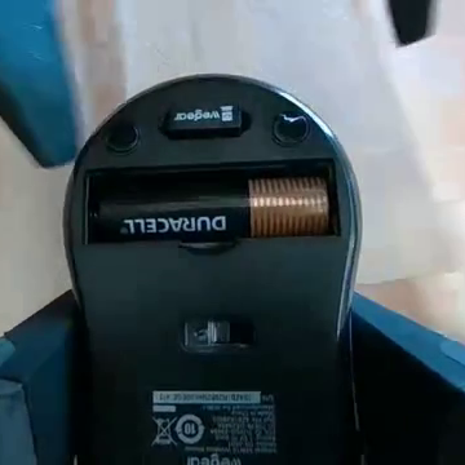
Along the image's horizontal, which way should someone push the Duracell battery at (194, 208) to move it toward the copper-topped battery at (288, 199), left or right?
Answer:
right
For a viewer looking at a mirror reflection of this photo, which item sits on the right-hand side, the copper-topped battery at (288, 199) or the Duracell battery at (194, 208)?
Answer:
the Duracell battery
